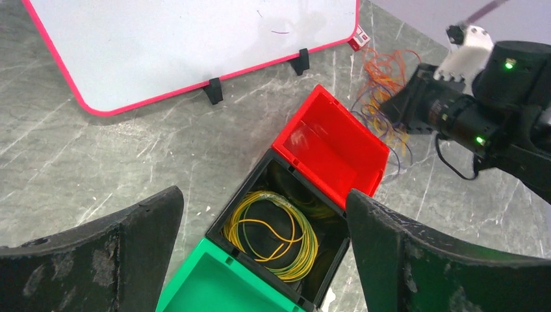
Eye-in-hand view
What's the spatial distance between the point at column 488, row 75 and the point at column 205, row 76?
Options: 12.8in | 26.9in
12.8in
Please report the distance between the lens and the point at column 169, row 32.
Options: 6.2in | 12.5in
12.5in
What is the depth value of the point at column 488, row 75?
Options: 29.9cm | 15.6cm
29.9cm
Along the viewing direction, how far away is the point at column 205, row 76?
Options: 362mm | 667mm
362mm
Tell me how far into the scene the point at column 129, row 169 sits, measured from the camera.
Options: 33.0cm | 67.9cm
33.0cm
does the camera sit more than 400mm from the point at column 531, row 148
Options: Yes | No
No
